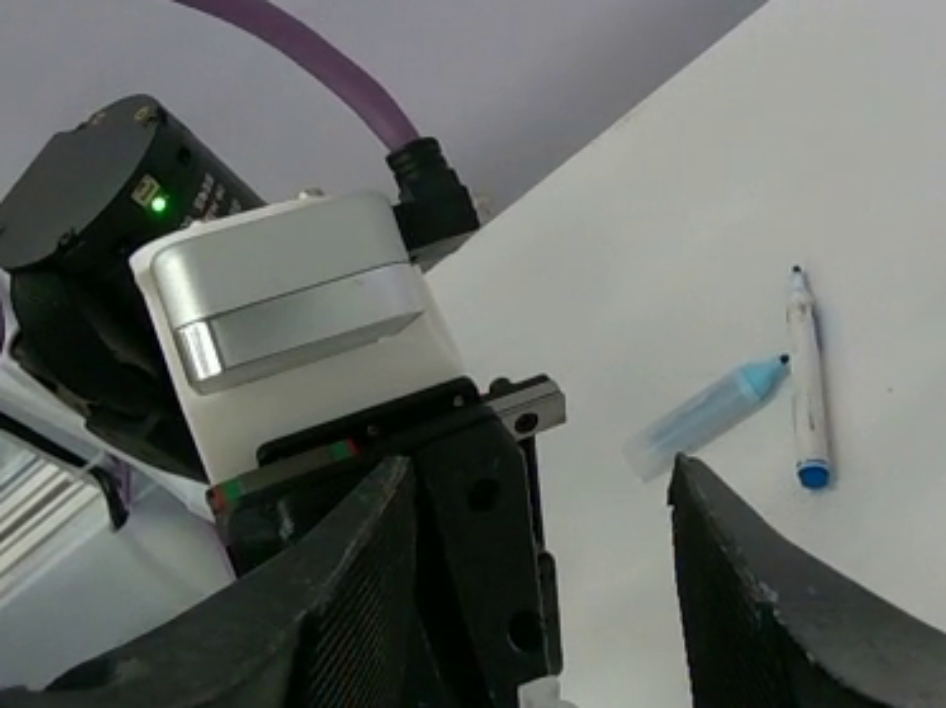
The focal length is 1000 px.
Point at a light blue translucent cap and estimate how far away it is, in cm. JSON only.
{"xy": [693, 425], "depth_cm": 53.3}
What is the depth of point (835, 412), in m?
0.500
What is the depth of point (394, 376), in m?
0.214
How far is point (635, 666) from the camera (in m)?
0.480
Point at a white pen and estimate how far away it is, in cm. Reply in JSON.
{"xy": [810, 417], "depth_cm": 49.1}
